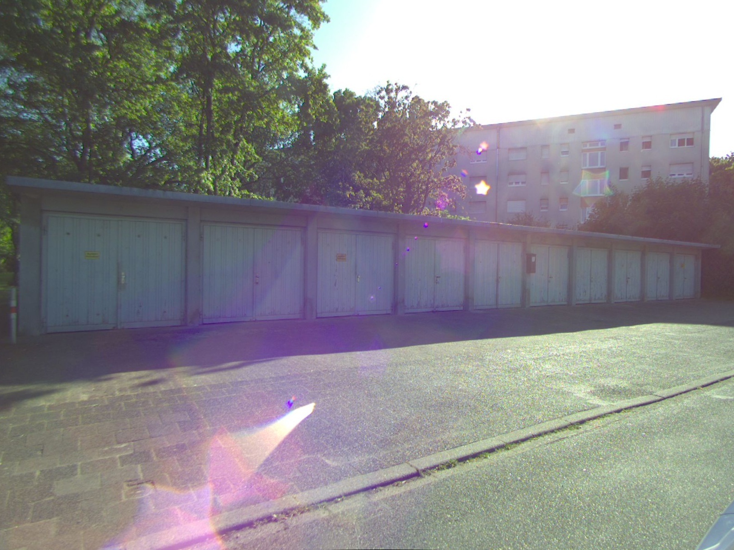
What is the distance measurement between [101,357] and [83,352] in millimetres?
600

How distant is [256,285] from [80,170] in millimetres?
10084

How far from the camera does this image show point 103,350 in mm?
7350

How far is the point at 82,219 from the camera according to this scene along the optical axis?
9.27m

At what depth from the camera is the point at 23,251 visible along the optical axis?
28.3ft

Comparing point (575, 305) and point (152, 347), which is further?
point (575, 305)

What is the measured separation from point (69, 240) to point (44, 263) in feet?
1.96

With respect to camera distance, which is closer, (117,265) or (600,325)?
(117,265)

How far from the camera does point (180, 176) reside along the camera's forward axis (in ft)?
51.1

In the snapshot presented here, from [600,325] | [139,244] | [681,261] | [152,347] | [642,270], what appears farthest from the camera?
[681,261]

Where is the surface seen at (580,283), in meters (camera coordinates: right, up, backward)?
(8.65, -0.32, -18.07)

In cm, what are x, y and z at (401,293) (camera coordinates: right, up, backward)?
(101, -51, -1320)

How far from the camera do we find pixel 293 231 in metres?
11.6

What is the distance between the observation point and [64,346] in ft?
25.2

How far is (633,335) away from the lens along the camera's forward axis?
32.8 ft

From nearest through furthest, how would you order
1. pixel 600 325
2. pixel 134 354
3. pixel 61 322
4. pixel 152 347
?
pixel 134 354, pixel 152 347, pixel 61 322, pixel 600 325

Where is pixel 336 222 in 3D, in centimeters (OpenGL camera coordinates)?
(-78, 133, -1210)

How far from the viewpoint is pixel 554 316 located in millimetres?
13694

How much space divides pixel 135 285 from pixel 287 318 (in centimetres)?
342

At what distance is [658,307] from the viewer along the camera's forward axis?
1687 centimetres

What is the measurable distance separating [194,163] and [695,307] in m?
19.4

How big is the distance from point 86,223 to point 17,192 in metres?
1.18

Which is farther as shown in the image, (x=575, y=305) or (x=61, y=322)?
(x=575, y=305)
